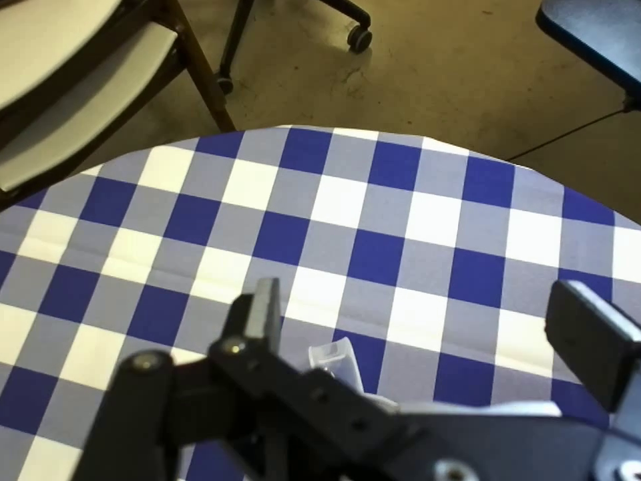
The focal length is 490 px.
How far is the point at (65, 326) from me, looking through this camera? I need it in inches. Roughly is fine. 16
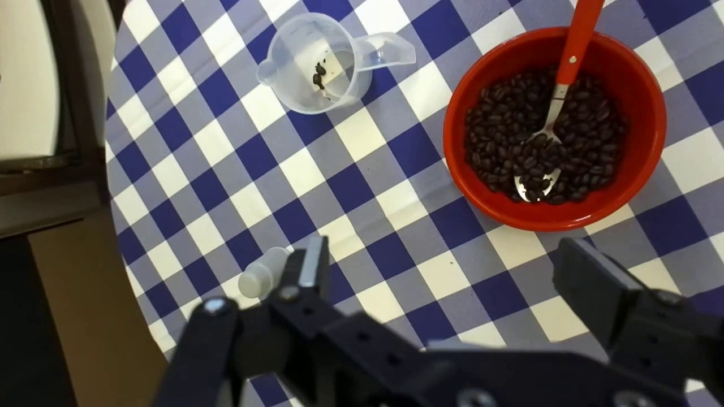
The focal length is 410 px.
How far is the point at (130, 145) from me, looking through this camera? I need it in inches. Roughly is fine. 21
